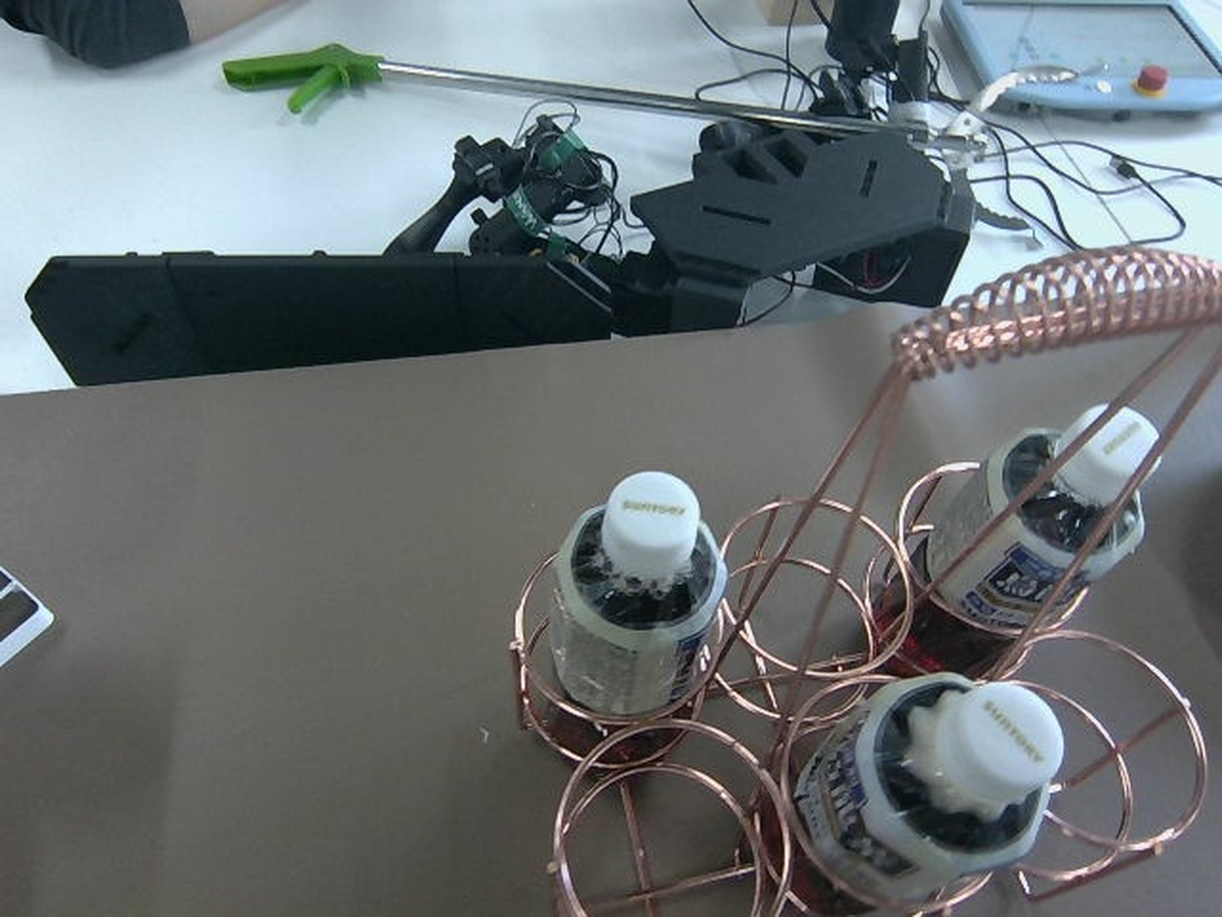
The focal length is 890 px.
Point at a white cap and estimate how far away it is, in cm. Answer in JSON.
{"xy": [652, 520], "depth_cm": 27.8}
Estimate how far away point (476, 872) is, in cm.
41.2
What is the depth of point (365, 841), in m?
0.417
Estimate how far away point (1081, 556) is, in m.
0.313
